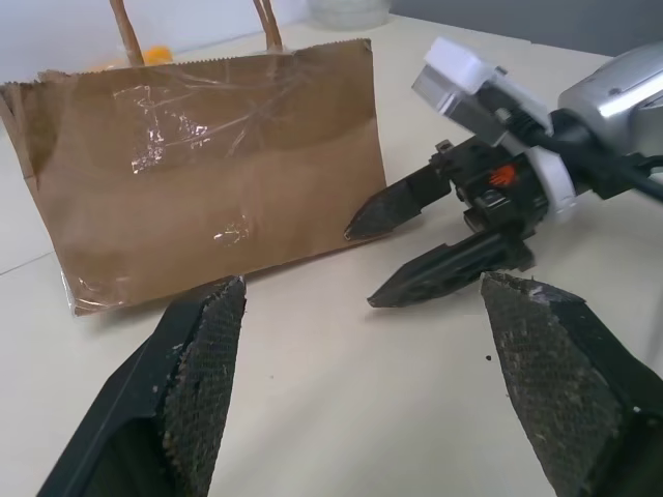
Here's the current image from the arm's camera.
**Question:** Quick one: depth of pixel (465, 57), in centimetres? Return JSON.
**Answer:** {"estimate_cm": 16.8}

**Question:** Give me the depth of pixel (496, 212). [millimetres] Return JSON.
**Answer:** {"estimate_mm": 205}

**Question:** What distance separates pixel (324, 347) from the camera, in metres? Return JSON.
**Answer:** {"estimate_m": 0.226}

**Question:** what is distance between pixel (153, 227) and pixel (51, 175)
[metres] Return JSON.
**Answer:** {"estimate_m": 0.056}

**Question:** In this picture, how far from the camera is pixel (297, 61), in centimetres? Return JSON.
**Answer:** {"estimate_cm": 23.9}

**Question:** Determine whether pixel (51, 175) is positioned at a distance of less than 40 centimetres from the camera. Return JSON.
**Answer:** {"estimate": true}

